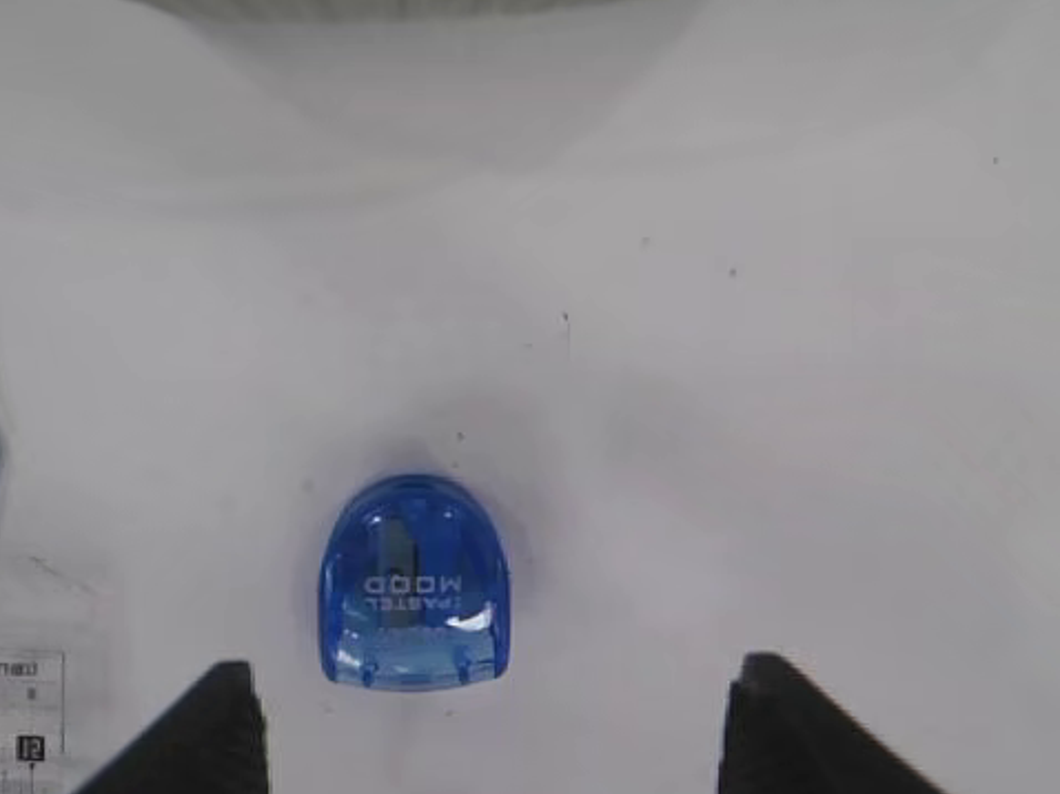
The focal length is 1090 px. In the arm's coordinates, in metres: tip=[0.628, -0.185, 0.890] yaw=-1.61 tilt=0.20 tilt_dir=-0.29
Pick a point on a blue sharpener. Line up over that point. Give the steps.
Blue sharpener: at (418, 586)
Where the gripper would land: (459, 488)
Gap right in the picture ≈ -0.007 m
Gap up in the picture ≈ -0.016 m
Picture right, in the arm's axes = (cos(yaw), sin(yaw)) = (cos(-1.61), sin(-1.61)) = (-0.039, -0.999)
Picture up, in the arm's axes = (-sin(yaw), cos(yaw)) = (0.999, -0.039)
Move = gap right × picture right + gap up × picture up = -0.007 × (-0.039, -0.999) + (-0.016) × (0.999, -0.039) = (-0.016, 0.008) m
Target = tip + move = (0.628, -0.185) + (-0.016, 0.008) = (0.612, -0.177) m
Distance to move = √((-0.016)² + 0.008²) = 0.018 m
Lined up to begin with (within 0.02 m)? 0.018 < 0.02, so yes
